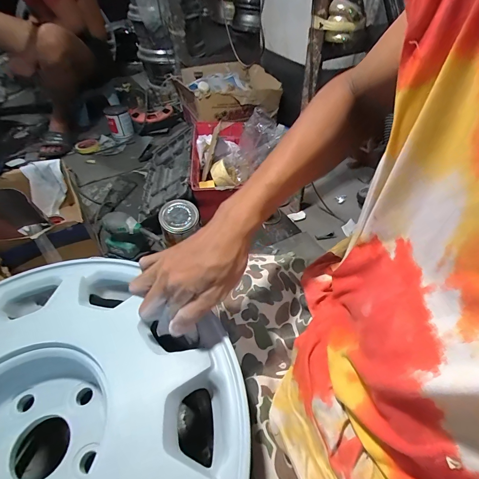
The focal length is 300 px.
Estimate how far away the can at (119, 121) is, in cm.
140.1
